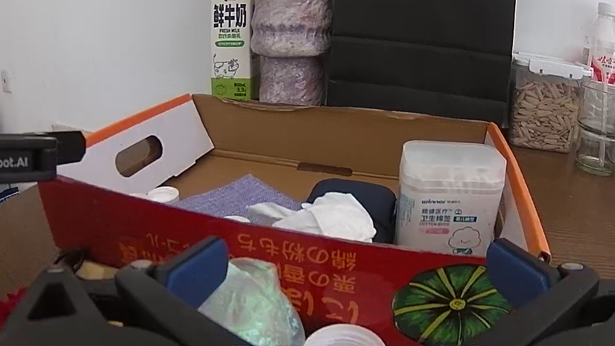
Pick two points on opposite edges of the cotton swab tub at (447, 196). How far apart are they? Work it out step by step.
Physical size ≈ 6.5 cm
Edges: (398, 195), (500, 201)
Size in pixels = sqrt((500 - 398)^2 + (201 - 195)^2) = 102 px
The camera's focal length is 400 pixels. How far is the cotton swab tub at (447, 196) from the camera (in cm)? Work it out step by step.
Distance = focal length * physical size / size in pixels = 400 * 6.5 / 102 = 25.5 cm
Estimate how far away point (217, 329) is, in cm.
6.2
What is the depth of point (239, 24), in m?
0.61
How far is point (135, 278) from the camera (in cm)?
7.6
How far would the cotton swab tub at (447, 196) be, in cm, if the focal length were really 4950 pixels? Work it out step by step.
Distance = focal length * physical size / size in pixels = 4950 * 6.5 / 102 = 315.4 cm
